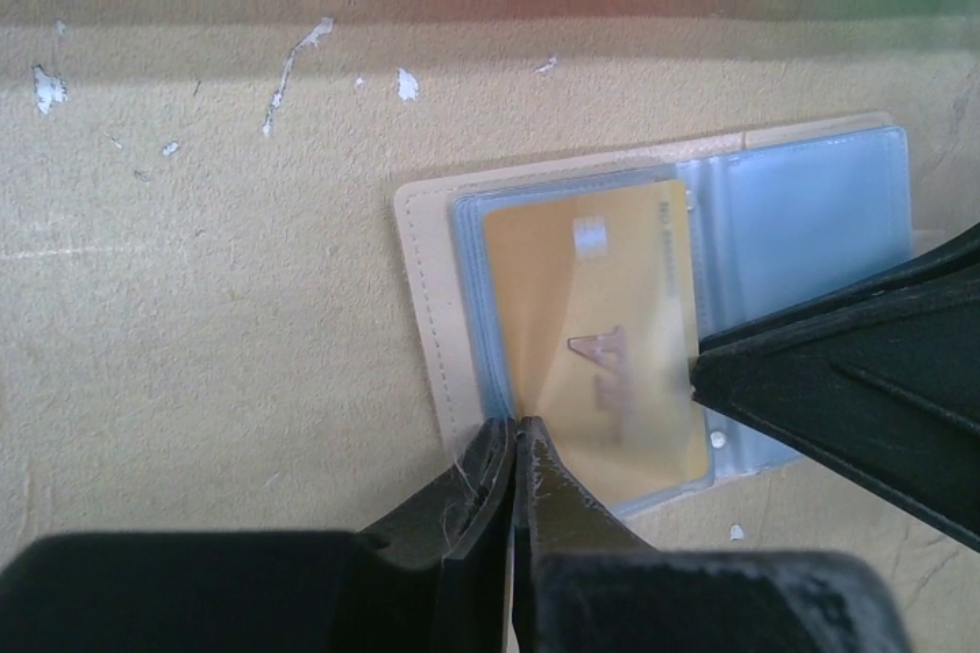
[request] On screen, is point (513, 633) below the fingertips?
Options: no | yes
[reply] yes
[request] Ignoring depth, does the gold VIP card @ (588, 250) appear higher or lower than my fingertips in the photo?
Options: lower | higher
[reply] higher
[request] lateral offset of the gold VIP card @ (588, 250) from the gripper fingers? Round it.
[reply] Right 2 centimeters.
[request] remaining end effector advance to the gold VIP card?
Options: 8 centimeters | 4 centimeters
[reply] 4 centimeters
